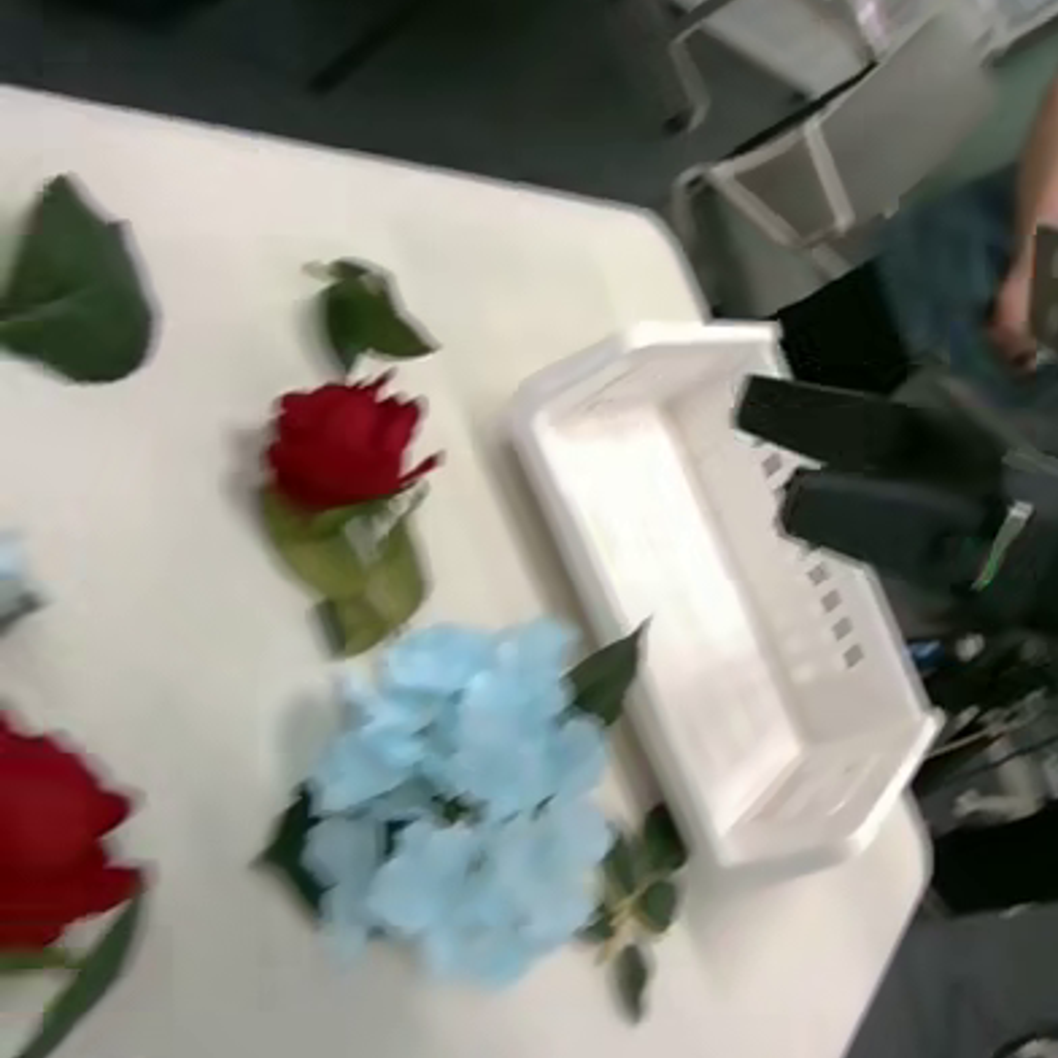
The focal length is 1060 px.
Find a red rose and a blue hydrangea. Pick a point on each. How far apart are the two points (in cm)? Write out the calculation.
Red rose: pixel (336, 446), depth ~ 51.1 cm
Blue hydrangea: pixel (465, 800), depth ~ 47.0 cm
Offset across the image ~ 17.7 cm
Depth offset = 51.1 - 47.0 = 4.1 cm
Total distance = sqrt(offset across the image**2 + depth offset**2) = sqrt(17.7**2 + 4.1**2) = 18.2 cm
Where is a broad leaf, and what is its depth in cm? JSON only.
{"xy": [74, 290], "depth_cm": 44.6}
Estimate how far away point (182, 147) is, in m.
0.558
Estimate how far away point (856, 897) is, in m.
0.915
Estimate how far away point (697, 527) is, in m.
0.878
